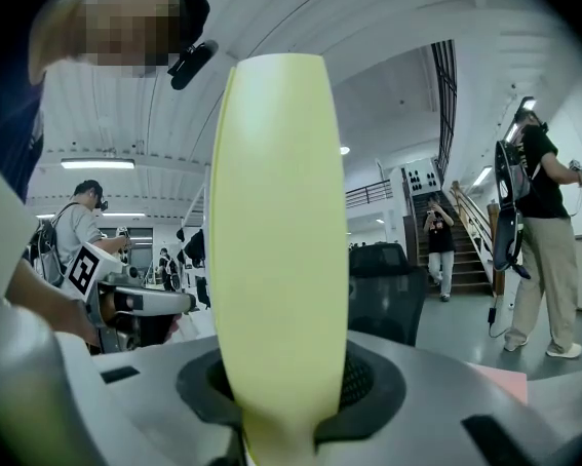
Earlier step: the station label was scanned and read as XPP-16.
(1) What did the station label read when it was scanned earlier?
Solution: The station label read XPP-16.
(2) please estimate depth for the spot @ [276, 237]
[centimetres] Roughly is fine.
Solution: 5
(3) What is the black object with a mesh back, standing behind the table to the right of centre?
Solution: It is an office chair.
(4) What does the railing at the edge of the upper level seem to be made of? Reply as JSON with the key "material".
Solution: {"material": "metal"}
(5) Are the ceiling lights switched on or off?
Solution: The ceiling lights are switched on.
